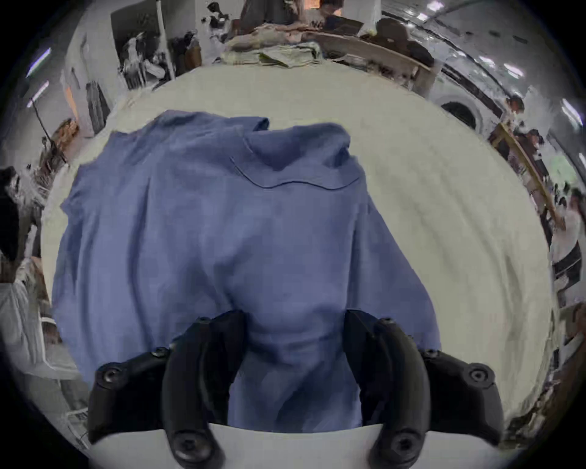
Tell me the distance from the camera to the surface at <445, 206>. about 0.140 m
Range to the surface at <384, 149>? about 0.169 m
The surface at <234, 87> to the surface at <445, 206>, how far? about 0.381 m
